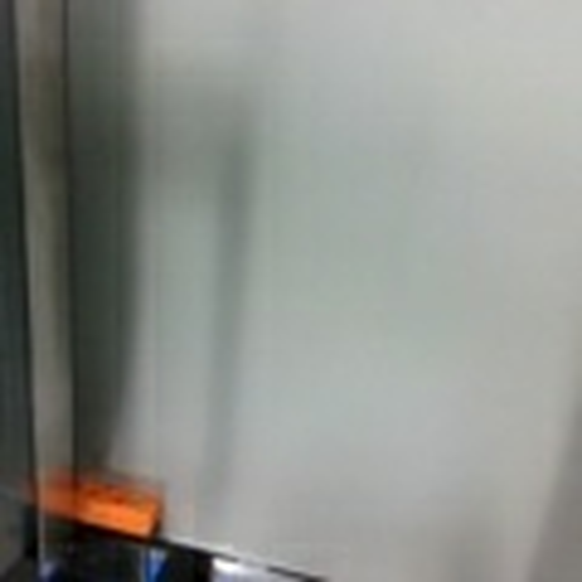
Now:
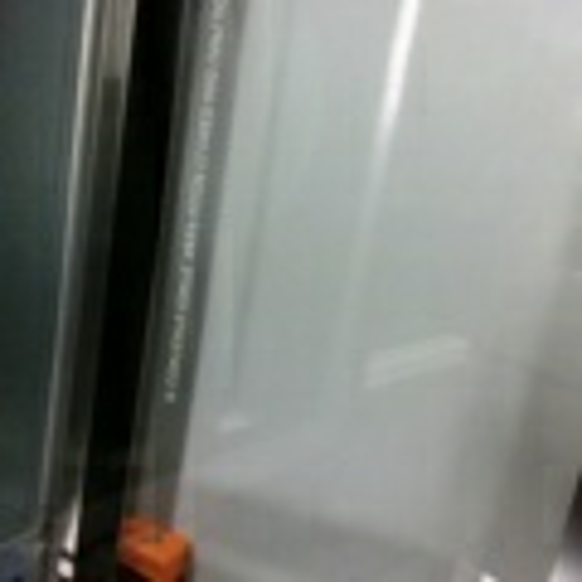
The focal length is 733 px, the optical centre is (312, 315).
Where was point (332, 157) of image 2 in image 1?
[217, 259]
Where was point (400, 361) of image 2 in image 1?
[280, 381]
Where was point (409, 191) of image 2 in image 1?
[272, 279]
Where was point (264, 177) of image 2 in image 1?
[171, 273]
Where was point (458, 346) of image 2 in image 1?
[315, 369]
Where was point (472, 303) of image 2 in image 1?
[320, 343]
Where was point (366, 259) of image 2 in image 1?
[249, 321]
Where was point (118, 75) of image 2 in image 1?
[58, 222]
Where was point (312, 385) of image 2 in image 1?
[224, 401]
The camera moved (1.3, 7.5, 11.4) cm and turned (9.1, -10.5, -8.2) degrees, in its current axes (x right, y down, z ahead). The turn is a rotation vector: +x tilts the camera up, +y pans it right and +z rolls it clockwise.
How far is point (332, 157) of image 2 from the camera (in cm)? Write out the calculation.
Match in image 1: (217, 259)
Lens distortion: small
With the camera's turn undone = (217, 259) rotated by (-9.1, 10.5, 8.2) degrees = (352, 372)
Shift in y = 372 - 157 = 215 px
Pixels from centre = 372 - 315 = 57 px
Depth = (focal length * move down - pixels from centre * move ahead) / shift = (733 * 7.5 - 57 * 11.4) / 215 = (5497.5 - 649.8) / 215 = 4847.7 / 215 = 22.5 cm
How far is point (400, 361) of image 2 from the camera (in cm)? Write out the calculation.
Match in image 1: (280, 381)
Lens distortion: small
With the camera's turn undone = (280, 381) rotated by (-9.1, 10.5, 8.2) degrees = (398, 506)
Shift in y = 506 - 361 = 145 px
Pixels from centre = 506 - 315 = 191 px
Depth = (focal length * move down - pixels from centre * move ahead) / shift = (733 * 7.5 - 191 * 11.4) / 145 = (5497.5 - 2177.4) / 145 = 3320.1 / 145 = 22.9 cm
